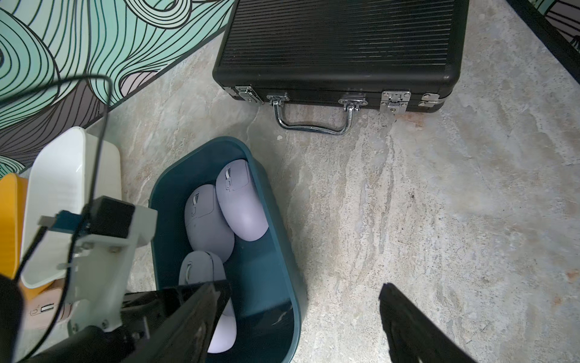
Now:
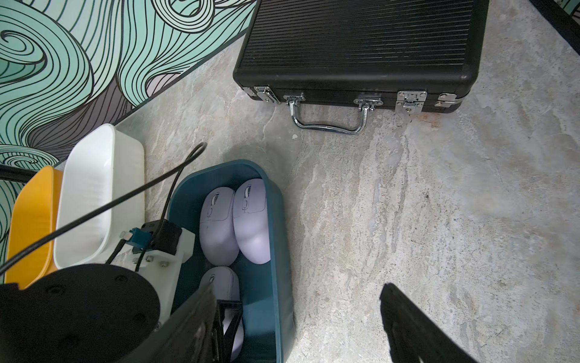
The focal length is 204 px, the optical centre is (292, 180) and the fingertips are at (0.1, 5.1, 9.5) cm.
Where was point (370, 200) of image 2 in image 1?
[357, 201]
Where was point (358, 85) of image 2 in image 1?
[342, 85]
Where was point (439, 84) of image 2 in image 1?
[423, 84]
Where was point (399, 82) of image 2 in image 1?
[383, 82]
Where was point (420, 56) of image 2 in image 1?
[404, 56]
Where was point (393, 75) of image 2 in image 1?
[377, 75]
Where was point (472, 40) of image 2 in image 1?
[453, 40]
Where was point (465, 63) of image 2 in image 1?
[447, 63]
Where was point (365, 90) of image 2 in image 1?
[349, 90]
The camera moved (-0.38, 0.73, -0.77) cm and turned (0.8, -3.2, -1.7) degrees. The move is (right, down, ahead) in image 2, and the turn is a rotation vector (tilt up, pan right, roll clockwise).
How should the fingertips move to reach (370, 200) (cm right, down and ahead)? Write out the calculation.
In image 1: (357, 201)
Lens distortion: small
Without the rotation = (357, 201) rotated by (-0.8, 3.2, 1.7) degrees = (369, 206)
Shift in y = 206 - 200 = 6 px, too small to triangulate
Depth: about 25.4 cm
Right of the camera: about 9.7 cm
Down from the camera: about 2.3 cm
Offset = (right, down, depth) - fingertips = (9.7, 2.3, 25.4) - (0.1, 5.1, 9.5) = (9.6, -2.8, 15.9) cm
If I closed now, would that point be between the fingertips? no
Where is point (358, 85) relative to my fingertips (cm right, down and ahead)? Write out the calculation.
In image 1: (342, 85)
Lens distortion: small
Without the rotation = (342, 85) rotated by (-0.8, 3.2, 1.7) degrees = (357, 89)
Shift in y = 89 - 85 = 4 px, too small to triangulate
Depth: about 23.5 cm
Right of the camera: about 7.6 cm
Down from the camera: about -10.1 cm
Offset = (right, down, depth) - fingertips = (7.6, -10.1, 23.5) - (0.1, 5.1, 9.5) = (7.5, -15.2, 14.0) cm
If I closed now, would that point be between the fingertips? no
